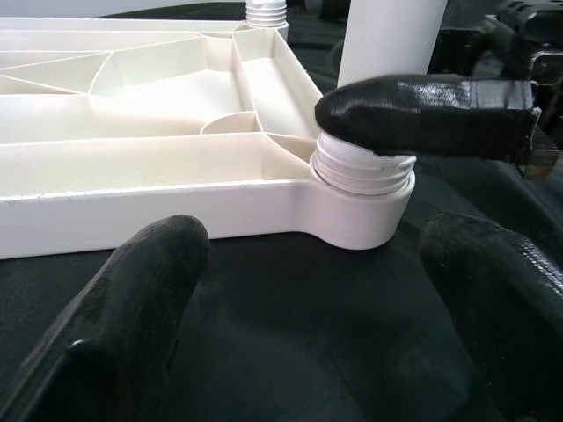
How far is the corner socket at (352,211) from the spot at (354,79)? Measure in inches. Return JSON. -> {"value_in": 2.0}
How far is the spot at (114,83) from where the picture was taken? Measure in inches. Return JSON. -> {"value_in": 9.8}
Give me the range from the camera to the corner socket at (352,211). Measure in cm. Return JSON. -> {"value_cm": 14.3}
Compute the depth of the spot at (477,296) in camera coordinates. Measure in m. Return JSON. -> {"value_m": 0.073}
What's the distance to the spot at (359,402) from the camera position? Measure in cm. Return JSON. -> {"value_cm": 11.1}
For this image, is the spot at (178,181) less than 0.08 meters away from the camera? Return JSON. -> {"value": false}
